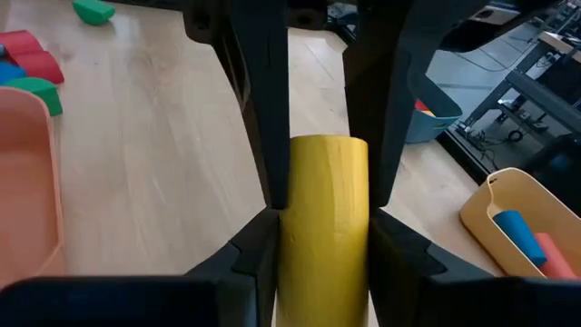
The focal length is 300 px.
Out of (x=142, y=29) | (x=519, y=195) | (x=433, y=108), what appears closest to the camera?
(x=519, y=195)

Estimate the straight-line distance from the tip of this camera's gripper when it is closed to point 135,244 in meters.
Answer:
0.175

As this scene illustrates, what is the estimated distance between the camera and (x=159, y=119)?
0.311 metres

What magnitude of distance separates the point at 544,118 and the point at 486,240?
2647 mm

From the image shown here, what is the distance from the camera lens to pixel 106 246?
8.37 inches

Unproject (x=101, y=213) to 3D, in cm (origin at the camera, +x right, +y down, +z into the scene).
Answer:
(-14.8, 3.8, 22.6)

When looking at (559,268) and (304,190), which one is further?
(559,268)

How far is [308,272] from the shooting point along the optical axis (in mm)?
85

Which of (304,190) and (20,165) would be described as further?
(20,165)

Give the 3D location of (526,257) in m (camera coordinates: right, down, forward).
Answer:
(0.236, 0.095, 0.297)

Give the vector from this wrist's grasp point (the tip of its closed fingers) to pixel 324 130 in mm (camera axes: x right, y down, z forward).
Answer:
(31, -64, 286)

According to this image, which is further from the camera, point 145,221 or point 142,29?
point 142,29

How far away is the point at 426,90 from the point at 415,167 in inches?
6.02

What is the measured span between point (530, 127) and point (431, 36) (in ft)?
9.371

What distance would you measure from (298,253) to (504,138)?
2976 millimetres

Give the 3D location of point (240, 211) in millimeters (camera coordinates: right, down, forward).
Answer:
(-48, 43, 269)

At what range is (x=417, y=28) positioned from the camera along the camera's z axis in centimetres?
9.6

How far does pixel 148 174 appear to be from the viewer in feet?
0.862

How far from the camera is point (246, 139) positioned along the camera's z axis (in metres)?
0.334

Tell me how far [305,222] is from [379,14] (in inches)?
3.26

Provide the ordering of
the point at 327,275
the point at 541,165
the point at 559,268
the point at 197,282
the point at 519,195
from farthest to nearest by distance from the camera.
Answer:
the point at 541,165 > the point at 519,195 > the point at 559,268 > the point at 327,275 > the point at 197,282

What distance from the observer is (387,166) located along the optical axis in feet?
0.326

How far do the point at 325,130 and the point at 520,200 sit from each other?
26.6 centimetres

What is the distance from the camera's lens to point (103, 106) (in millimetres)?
298

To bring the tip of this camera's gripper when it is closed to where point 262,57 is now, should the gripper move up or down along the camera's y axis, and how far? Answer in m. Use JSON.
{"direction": "up", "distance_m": 0.050}

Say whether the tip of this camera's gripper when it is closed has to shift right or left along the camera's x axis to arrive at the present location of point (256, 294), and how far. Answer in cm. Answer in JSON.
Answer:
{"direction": "left", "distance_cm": 1.9}

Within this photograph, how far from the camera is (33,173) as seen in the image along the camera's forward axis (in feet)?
0.744
